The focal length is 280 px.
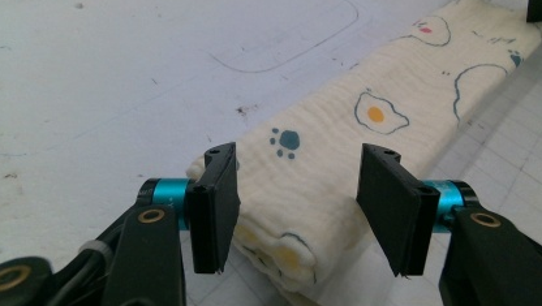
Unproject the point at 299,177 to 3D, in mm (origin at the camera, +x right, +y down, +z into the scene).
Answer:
(10, 9, 100)

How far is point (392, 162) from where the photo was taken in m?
0.084

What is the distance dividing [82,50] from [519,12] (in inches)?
13.23

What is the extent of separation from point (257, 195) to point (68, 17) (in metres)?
0.206

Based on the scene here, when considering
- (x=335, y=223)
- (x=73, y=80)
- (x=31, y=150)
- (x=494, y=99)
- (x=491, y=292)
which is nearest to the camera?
(x=491, y=292)

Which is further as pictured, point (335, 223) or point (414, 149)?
point (414, 149)

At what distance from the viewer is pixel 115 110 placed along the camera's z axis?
15.6 centimetres

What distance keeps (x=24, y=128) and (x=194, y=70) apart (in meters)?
0.095

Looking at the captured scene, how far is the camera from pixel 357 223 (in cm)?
9.5

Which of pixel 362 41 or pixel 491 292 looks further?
pixel 362 41

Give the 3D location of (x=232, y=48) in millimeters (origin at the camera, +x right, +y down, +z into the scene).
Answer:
(-27, -74, 198)

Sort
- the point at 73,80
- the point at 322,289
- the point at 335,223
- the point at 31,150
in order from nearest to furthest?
the point at 335,223
the point at 322,289
the point at 31,150
the point at 73,80

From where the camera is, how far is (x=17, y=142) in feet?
0.452

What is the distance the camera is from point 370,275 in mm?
122

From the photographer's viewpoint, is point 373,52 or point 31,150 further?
point 373,52

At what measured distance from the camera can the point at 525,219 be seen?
0.149m

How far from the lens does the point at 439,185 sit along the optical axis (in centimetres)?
7.7

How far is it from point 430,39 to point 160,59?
0.184 meters

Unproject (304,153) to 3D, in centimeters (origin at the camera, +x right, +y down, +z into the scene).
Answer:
(1.3, 0.0, 11.0)

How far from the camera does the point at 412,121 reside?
14.2cm

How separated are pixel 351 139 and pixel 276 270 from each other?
0.064m

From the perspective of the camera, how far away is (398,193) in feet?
0.241

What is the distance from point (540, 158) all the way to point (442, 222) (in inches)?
6.53
